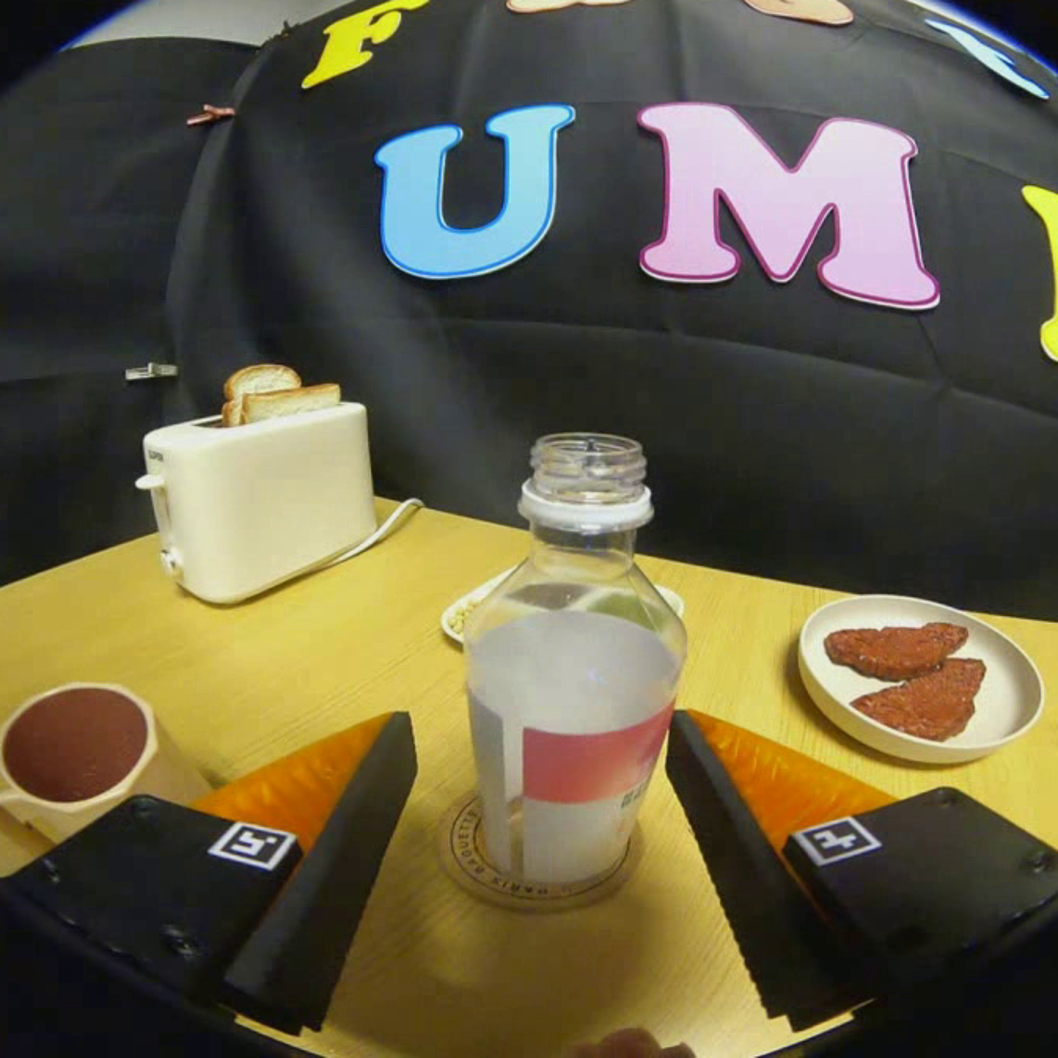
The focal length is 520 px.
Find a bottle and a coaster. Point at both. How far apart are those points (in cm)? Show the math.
Bottle: pixel (573, 681), depth ~ 10.4 cm
Coaster: pixel (536, 889), depth ~ 14.0 cm
Offset across the image ~ 11.9 cm
Depth offset = 14.0 - 10.4 = 3.6 cm
Distance = sqrt(offset across the image**2 + depth offset**2) = sqrt(11.9**2 + 3.6**2) = 12.4 cm
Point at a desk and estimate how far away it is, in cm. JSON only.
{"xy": [285, 650], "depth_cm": 32.3}
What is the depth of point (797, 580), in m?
0.543
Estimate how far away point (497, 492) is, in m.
0.659
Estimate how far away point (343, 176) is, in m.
0.602
